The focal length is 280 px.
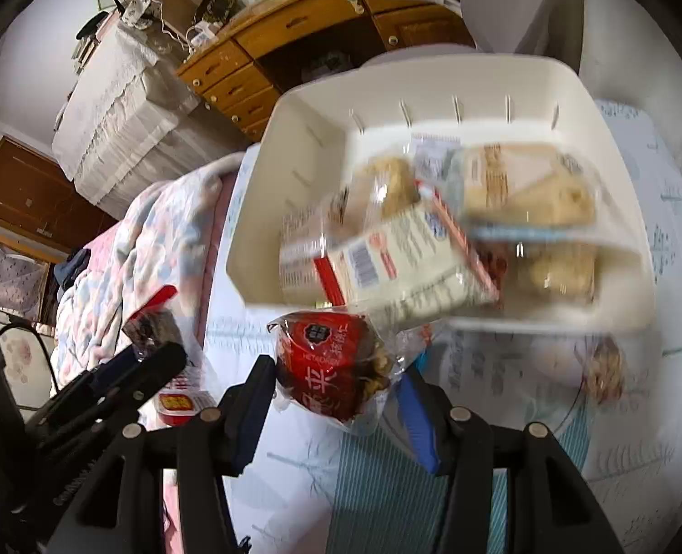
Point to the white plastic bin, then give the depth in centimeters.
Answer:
(288,125), 27.8 centimeters

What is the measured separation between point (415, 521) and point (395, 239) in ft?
0.796

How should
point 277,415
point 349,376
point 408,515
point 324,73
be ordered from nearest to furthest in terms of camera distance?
point 349,376
point 408,515
point 277,415
point 324,73

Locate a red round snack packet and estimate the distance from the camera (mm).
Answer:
(329, 361), 99 mm

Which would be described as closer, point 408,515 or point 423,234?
point 423,234

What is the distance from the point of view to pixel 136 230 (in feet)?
2.536

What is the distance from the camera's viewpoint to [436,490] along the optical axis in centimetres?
17.6

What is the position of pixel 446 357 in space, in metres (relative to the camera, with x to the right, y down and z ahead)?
(0.087, 0.066, 0.211)

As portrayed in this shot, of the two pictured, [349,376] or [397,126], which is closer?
[349,376]

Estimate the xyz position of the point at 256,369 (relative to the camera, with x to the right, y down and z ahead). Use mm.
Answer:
(-33, 37, 102)

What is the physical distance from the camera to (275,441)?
250 millimetres

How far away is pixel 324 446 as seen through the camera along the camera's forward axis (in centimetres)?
22.9

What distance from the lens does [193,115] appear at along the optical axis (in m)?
1.060

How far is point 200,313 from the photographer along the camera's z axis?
54.5cm

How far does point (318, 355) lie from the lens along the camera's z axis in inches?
3.97

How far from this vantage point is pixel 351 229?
191mm

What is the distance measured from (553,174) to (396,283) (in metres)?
0.137

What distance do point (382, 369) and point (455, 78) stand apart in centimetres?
27.7

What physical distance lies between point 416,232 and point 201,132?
1.416 meters
